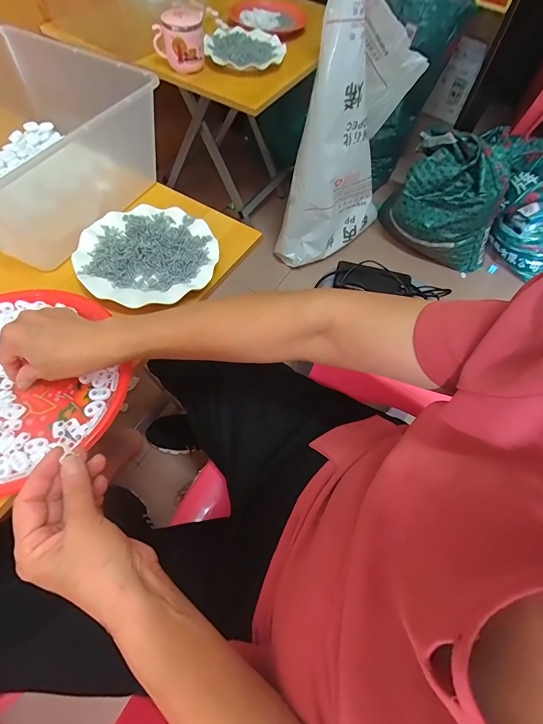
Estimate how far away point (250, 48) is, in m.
0.802
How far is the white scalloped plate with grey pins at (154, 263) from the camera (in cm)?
50.1
